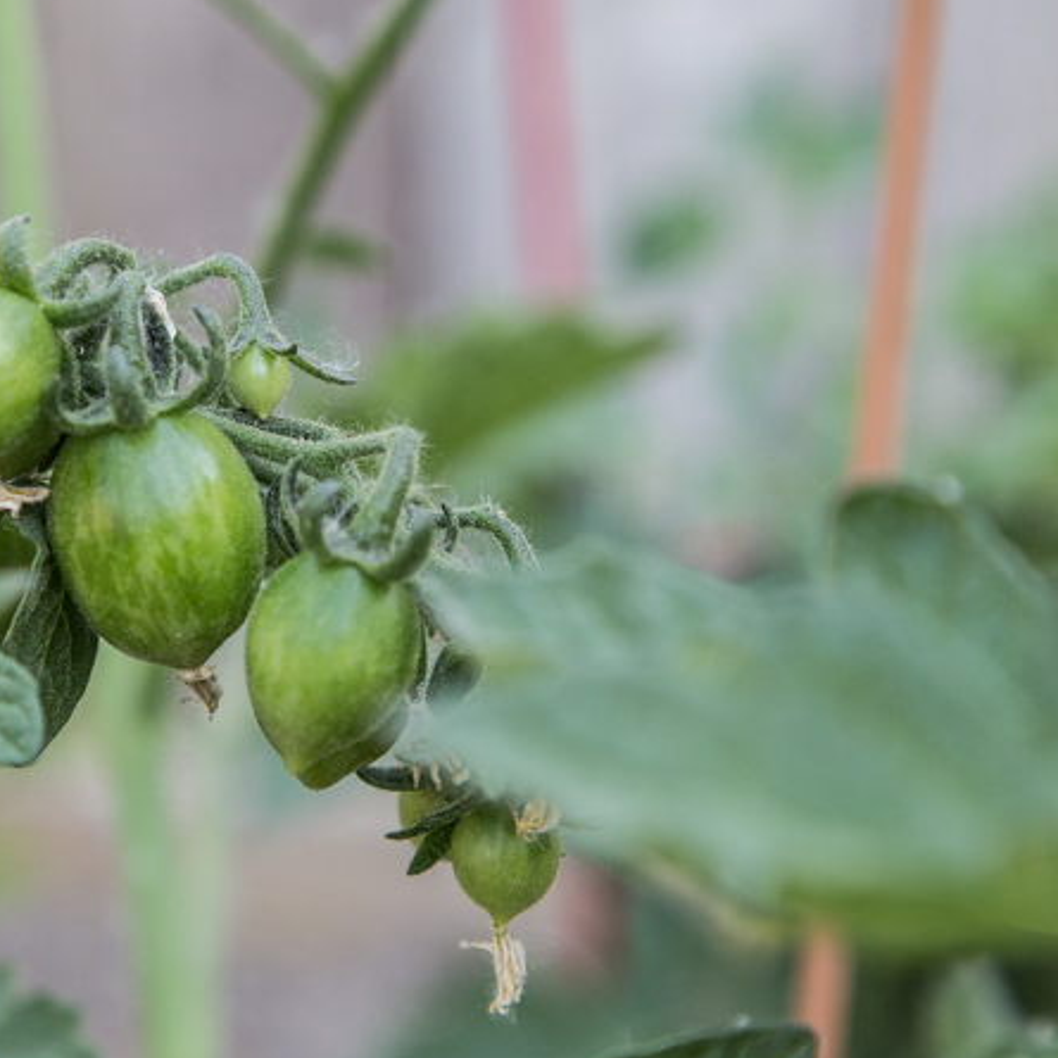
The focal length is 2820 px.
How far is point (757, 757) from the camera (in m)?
0.223
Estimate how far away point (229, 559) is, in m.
0.289
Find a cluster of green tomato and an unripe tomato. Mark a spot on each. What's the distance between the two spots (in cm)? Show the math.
Cluster of green tomato: at (143, 538), depth ≈ 28.4 cm
Unripe tomato: at (158, 536), depth ≈ 28.4 cm
Gap in the image plane ≈ 0.1 cm
Depth gap = 28.4 - 28.4 = 0.0 cm
Straight-line distance = √(gap in the image plane² + depth gap²) = √(0.1² + 0.0²) = 0.1 cm
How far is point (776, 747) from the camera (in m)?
0.224
